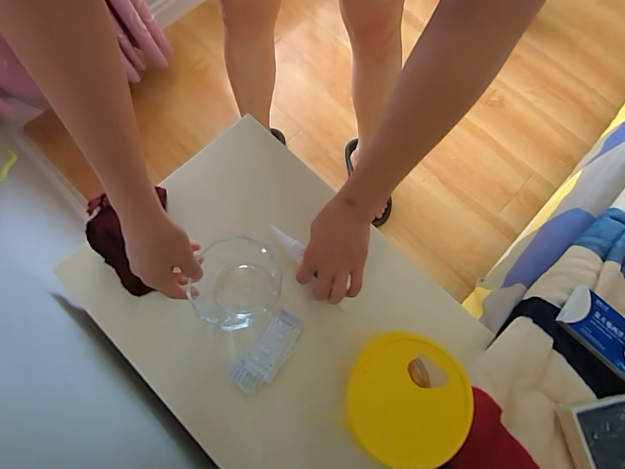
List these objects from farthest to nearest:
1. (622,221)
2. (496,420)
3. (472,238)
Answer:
(472,238) > (622,221) > (496,420)

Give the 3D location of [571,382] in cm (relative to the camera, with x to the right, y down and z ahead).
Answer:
(30.1, 17.2, 39.4)

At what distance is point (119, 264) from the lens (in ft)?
1.622

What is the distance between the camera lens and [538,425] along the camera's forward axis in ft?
1.237

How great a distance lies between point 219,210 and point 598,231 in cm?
56.8

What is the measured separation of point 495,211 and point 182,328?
2.928ft

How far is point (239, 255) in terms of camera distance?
53.0 cm

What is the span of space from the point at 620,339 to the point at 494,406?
20.5 cm

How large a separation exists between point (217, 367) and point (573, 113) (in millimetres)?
1334

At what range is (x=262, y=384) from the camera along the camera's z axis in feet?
1.506

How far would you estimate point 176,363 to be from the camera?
479 millimetres

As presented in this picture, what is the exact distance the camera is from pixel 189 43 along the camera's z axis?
115.1cm

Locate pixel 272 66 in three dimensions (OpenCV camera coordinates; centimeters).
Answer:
(-8.9, -38.1, 81.4)

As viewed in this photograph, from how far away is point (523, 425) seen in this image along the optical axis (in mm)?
376

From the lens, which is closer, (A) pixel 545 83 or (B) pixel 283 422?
(B) pixel 283 422

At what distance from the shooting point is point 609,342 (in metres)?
0.422

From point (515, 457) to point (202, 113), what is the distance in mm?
1161

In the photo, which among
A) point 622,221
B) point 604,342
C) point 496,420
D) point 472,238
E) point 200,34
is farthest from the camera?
point 200,34

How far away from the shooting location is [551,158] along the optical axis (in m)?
1.058

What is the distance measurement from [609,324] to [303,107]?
3.255 ft

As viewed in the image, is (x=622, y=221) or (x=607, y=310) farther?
(x=622, y=221)

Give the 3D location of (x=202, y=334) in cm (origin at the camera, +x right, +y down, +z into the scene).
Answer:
(-14.4, 13.2, 48.9)
